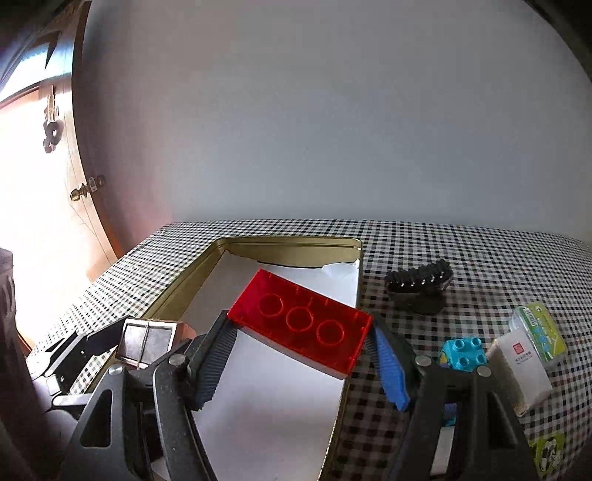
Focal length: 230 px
Tell me how far into the scene the checked tablecloth @ x=481, y=251 sits, measured from the camera. (Unit: cm)
About 26.2 cm
What's the 3D distance the small turquoise brick @ x=464, y=353 to the point at x=225, y=160? (Unit: cm)
About 50.5 cm
Which is closest to the camera between the black toothed hair clip @ x=419, y=286 and the copper case @ x=147, y=342?
The copper case
What's the depth of the point at x=262, y=96 in this frame? (Unit: cm)
About 34.4 cm
Looking at this photo, what's the depth of the small turquoise brick @ x=464, y=353? (Unit: cm)
About 11.6 cm
How far is the point at x=227, y=205 from where the picture was taken? (Unit: cm)
About 50.6 cm
Camera-to-point at x=321, y=420 range? (Unit: cm)
About 12.9 cm
